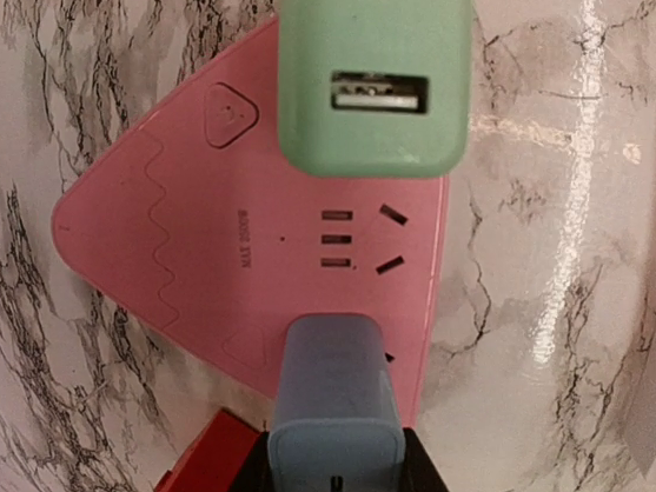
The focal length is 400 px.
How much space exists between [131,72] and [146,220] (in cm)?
7.5

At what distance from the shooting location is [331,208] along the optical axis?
9.9 cm

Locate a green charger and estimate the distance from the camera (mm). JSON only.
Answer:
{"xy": [377, 58], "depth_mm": 45}

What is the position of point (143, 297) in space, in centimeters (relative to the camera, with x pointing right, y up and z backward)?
(-5.4, -1.5, -10.8)

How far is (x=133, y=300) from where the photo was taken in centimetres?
10.9

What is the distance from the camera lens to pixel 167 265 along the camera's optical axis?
104mm

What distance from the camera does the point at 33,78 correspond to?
0.468 ft

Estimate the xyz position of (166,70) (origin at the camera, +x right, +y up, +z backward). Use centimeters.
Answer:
(-6.1, 6.6, -13.1)

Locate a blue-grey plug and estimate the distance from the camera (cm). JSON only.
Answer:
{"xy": [336, 423], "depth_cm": 7.0}

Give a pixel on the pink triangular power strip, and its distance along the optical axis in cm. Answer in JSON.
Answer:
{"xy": [185, 270], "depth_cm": 10.5}

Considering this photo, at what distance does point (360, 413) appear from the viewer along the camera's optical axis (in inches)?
2.81

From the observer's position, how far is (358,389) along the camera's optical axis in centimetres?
7.8

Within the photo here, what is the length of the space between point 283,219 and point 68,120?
124 millimetres

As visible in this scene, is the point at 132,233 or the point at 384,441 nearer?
the point at 384,441

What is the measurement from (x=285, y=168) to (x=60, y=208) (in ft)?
0.23

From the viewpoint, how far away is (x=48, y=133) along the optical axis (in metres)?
0.15

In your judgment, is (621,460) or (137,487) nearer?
(621,460)

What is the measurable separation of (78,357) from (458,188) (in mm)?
212

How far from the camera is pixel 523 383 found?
141 millimetres
